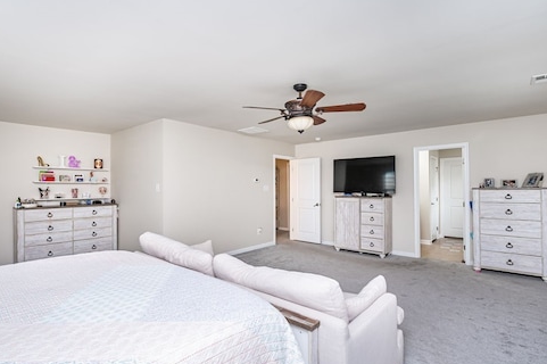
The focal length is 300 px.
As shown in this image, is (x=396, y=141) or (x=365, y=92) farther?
(x=396, y=141)

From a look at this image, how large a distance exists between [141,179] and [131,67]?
100 inches

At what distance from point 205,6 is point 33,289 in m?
1.92

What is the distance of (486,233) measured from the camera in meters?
4.68

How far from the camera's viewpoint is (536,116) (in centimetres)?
474

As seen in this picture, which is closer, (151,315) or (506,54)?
(151,315)

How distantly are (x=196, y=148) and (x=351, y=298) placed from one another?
3777 mm

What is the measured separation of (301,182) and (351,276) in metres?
3.03

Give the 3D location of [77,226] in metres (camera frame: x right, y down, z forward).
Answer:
(-3.21, 0.73, 4.55)

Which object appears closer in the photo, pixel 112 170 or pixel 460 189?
pixel 112 170

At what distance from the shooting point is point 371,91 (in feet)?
11.0

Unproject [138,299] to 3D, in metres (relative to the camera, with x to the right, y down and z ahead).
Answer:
(-0.69, 0.59, 1.43)

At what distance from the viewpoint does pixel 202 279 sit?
1.77 metres

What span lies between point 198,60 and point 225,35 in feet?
1.56

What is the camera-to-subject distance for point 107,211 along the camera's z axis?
4.93 meters

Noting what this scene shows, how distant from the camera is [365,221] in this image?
5.75m

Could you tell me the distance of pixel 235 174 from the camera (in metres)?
5.63

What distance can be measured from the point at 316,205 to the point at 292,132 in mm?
1910

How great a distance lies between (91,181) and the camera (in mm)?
5137

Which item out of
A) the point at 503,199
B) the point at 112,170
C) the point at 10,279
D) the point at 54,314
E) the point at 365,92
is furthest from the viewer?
the point at 112,170

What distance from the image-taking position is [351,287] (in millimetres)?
3903

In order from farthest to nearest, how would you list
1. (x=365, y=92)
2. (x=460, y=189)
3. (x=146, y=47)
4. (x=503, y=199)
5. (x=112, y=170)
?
(x=460, y=189) → (x=112, y=170) → (x=503, y=199) → (x=365, y=92) → (x=146, y=47)

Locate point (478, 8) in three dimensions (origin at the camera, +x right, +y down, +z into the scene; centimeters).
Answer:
(121, -103, 190)
